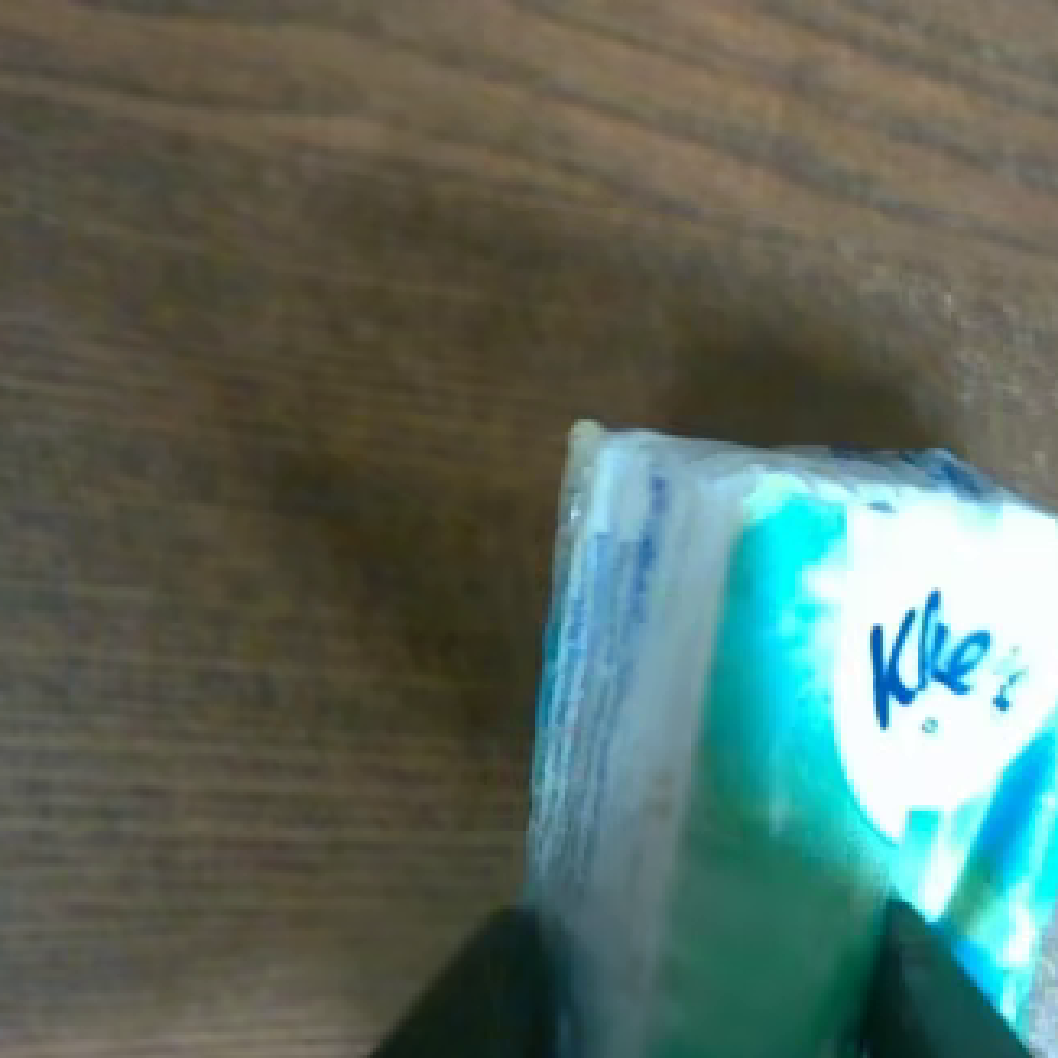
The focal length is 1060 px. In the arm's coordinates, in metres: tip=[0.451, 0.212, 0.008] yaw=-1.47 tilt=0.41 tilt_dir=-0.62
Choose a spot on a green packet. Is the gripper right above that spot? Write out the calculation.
Green packet: pixel (845, 634)
Going straight down, the gripper lands at: (679, 967)
Error right in the image ≈ 0.005 m
Error up in the image ≈ 0.034 m
Image right, in the arm's axes = (cos(yaw), sin(yaw)) = (cos(-1.47), sin(-1.47)) = (0.101, -0.995)
Image up, in the arm's axes = (-sin(yaw), cos(yaw)) = (0.995, 0.101)
Move = error right · image right + error up · image up = 0.005 · (0.101, -0.995) + 0.034 · (0.995, 0.101) = (0.034, -0.002) m
Goal = tip + move = (0.451, 0.212) + (0.034, -0.002) = (0.485, 0.210) m
Distance to move = √(0.034² + (-0.002)²) = 0.034 m
Lined up (within 0.02 m)? 0.034 ≥ 0.02, so no
